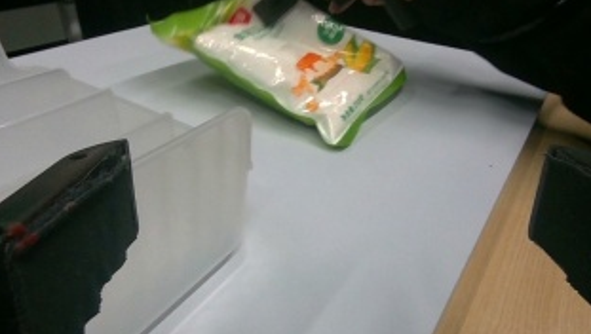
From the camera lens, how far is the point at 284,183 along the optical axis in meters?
0.280

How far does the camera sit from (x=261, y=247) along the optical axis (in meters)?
0.230

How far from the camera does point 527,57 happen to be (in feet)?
1.108

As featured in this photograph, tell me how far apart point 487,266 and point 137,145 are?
0.212 metres

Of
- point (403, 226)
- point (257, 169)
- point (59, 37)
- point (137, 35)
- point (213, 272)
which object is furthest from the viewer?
point (59, 37)

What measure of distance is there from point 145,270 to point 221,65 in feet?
0.782

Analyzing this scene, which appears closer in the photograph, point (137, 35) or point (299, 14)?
point (299, 14)

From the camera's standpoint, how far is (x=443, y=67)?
0.478 m

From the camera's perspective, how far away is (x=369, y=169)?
0.298 metres

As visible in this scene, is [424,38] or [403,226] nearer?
[403,226]

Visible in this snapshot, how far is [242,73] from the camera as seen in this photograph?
350mm

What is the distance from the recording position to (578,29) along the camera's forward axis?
0.306 meters

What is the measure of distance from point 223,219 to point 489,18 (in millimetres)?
279

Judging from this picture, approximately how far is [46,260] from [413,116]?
34.7cm

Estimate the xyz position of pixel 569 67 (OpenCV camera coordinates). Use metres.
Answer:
(0.217, -0.079, 0.322)

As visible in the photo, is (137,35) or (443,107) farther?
(137,35)

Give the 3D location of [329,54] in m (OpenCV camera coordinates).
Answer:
(0.032, -0.105, 0.378)

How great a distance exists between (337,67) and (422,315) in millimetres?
232

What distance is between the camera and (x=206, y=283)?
0.208 meters

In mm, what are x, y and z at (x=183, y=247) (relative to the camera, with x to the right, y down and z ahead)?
(-47, 34, 176)

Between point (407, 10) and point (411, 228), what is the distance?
0.216m

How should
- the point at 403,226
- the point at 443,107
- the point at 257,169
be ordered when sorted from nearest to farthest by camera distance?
1. the point at 403,226
2. the point at 257,169
3. the point at 443,107

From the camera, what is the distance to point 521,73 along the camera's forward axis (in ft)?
1.160
